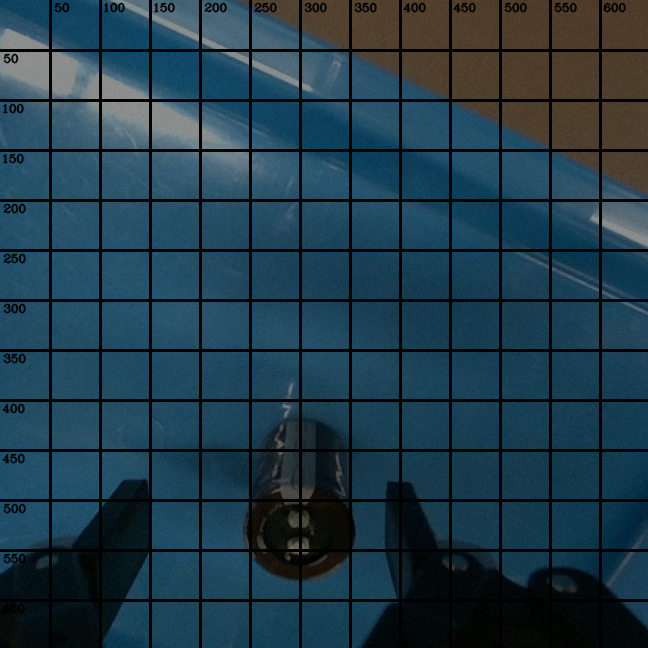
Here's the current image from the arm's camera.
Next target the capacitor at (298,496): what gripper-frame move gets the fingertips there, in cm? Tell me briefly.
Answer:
Should be 1.0cm to the right, 1.7cm up and 2.0cm back.
